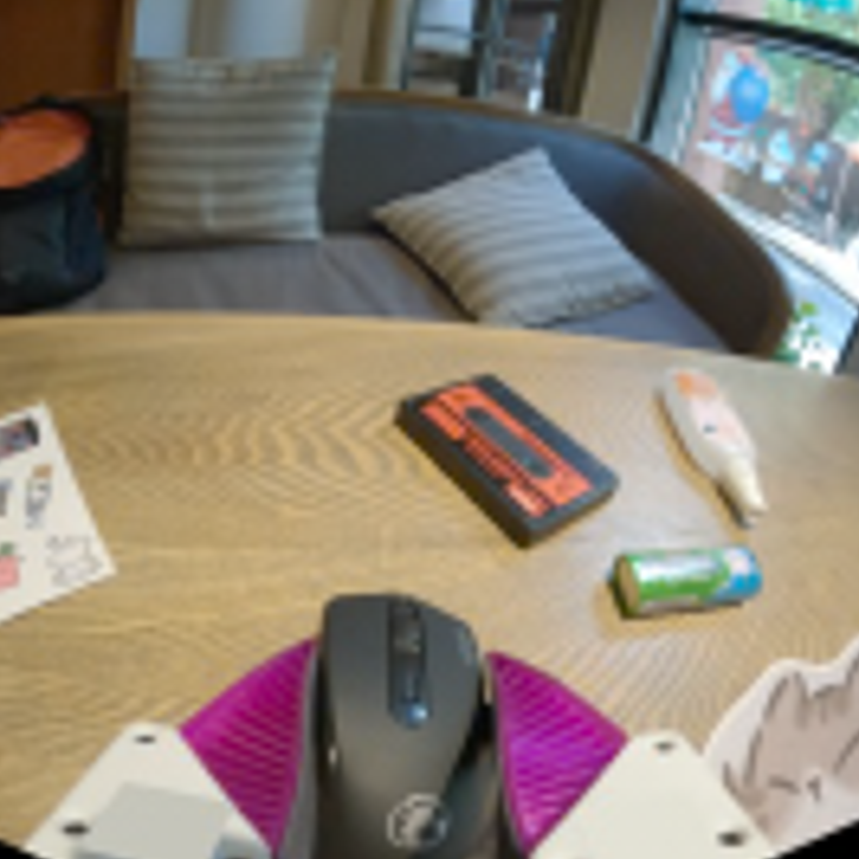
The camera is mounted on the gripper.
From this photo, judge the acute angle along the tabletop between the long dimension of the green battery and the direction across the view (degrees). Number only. 1
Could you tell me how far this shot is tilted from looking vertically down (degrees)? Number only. 53
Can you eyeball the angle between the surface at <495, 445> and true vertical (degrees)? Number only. 88
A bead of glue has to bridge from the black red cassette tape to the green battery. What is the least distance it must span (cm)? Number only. 3.6
